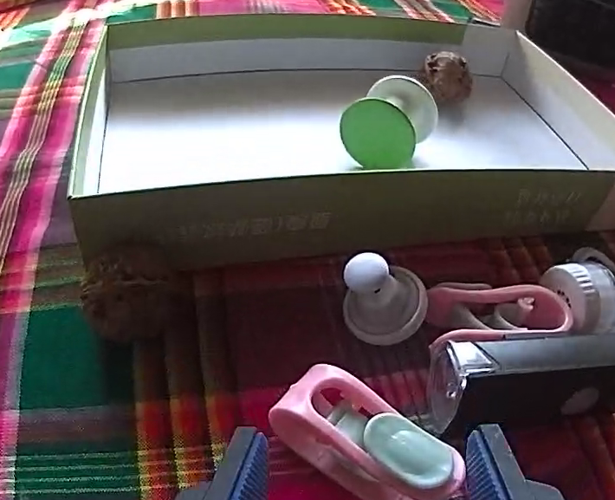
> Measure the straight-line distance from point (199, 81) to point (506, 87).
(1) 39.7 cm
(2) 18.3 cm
(2)
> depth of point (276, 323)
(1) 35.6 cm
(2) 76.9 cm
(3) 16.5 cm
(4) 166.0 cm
(3)
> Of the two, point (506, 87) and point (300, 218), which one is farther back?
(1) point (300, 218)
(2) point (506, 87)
(2)
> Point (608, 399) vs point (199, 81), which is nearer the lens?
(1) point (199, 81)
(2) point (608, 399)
(2)
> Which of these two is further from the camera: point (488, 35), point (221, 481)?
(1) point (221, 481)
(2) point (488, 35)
(2)
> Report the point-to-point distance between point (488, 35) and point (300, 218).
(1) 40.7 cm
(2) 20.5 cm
(2)
